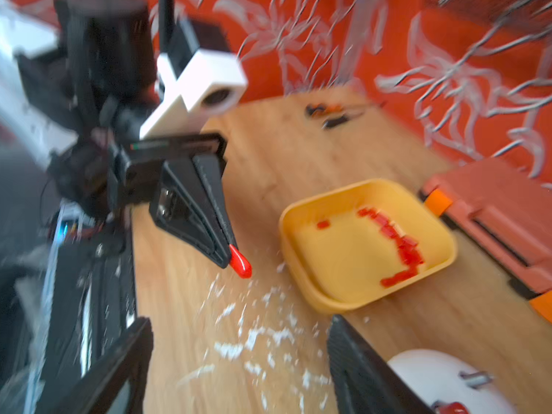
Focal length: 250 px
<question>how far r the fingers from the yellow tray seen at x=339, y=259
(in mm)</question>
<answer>368 millimeters</answer>
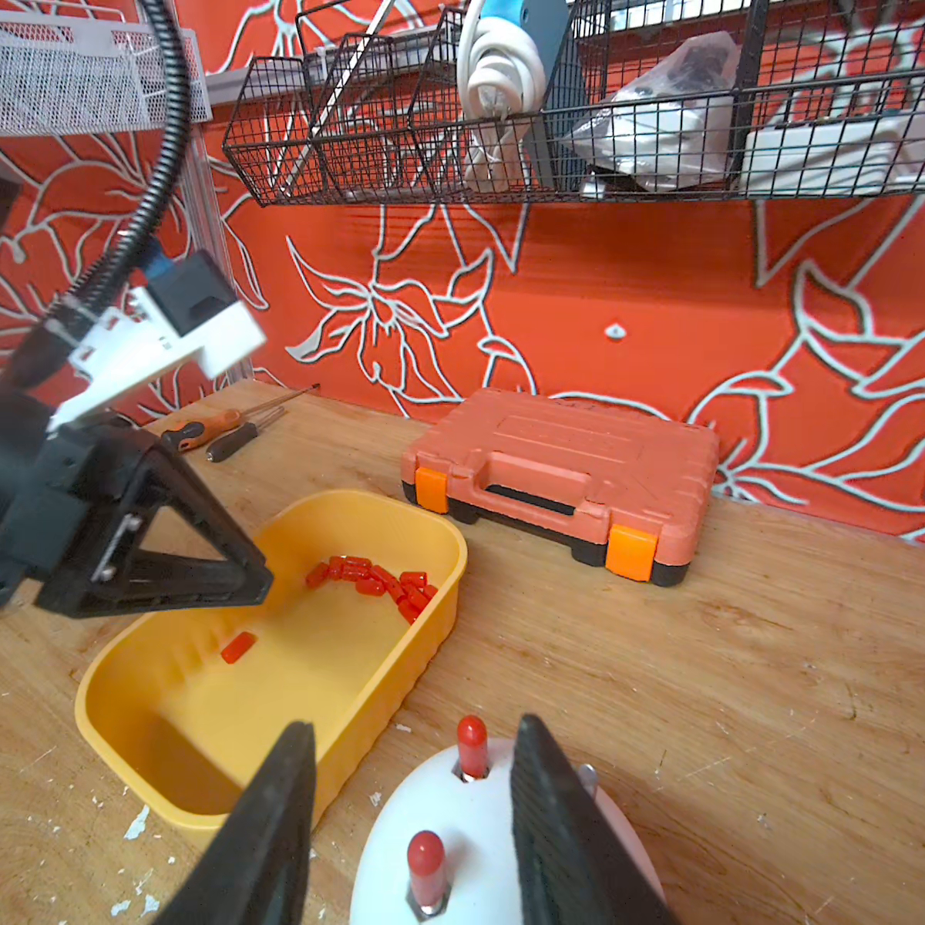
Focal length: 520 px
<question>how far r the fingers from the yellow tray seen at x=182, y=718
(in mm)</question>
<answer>324 millimeters</answer>
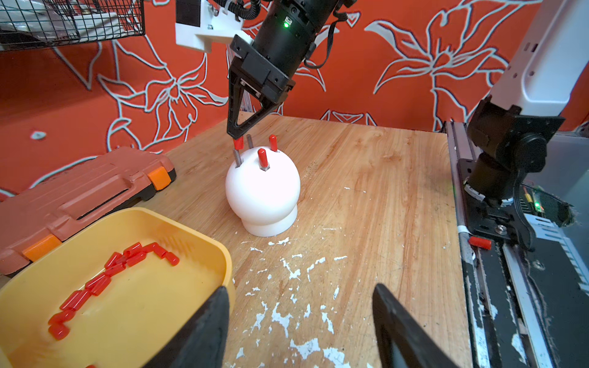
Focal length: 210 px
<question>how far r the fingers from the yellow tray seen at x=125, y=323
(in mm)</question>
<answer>283 millimeters</answer>
